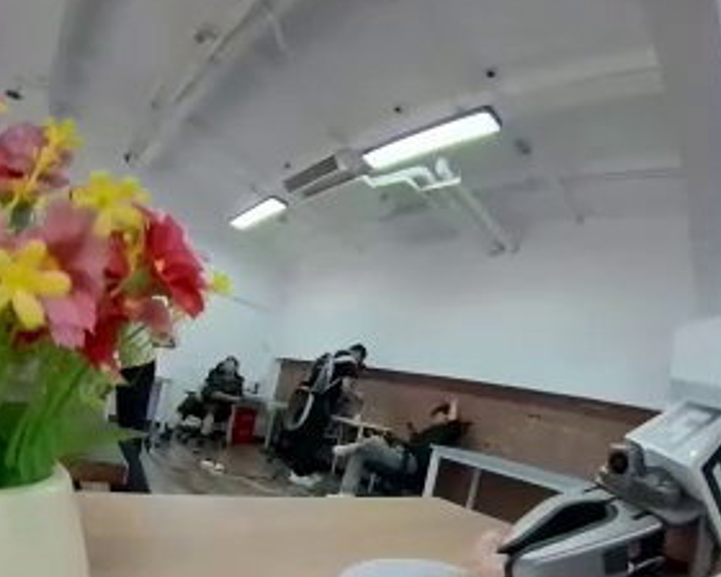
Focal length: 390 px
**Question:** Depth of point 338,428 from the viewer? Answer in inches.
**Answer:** about 174.3in

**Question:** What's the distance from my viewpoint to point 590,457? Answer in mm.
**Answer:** about 2596mm

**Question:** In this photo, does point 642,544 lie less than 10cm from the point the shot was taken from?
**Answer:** no

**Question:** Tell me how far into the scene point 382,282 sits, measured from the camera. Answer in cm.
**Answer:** about 511.4cm

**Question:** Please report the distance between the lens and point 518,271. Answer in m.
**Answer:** about 3.764m

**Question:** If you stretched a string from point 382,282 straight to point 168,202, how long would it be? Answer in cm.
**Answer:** about 325.2cm

